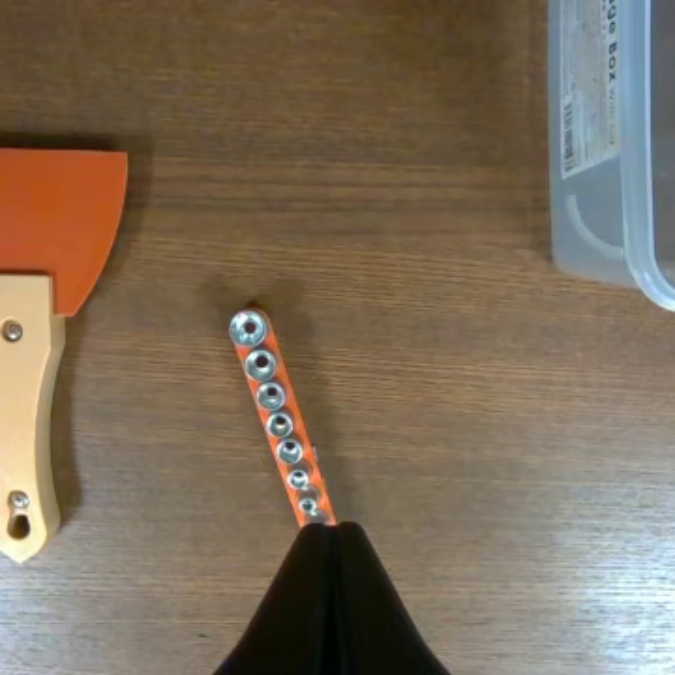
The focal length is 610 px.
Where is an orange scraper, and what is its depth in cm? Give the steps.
Position in the image: (12, 212)
Edges: (1, 548), (11, 150)
Size in pixels = √((11 − 1)² + (548 − 150)²) = 398 px
Real size ≈ 17.5 cm
Distance from the camera = focal length × real size / size in pixels = 610 × 17.5 / 398 = 26.8 cm
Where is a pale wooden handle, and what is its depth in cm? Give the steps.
Position in the image: (17, 325)
Edges: (15, 274), (30, 555)
Size in pixels = √((30 − 15)² + (555 − 274)²) = 281 px
Real size ≈ 12.5 cm
Distance from the camera = focal length × real size / size in pixels = 610 × 12.5 / 281 = 27.1 cm
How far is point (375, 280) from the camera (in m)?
0.278
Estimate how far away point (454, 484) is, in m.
0.289
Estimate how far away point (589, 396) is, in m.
0.286
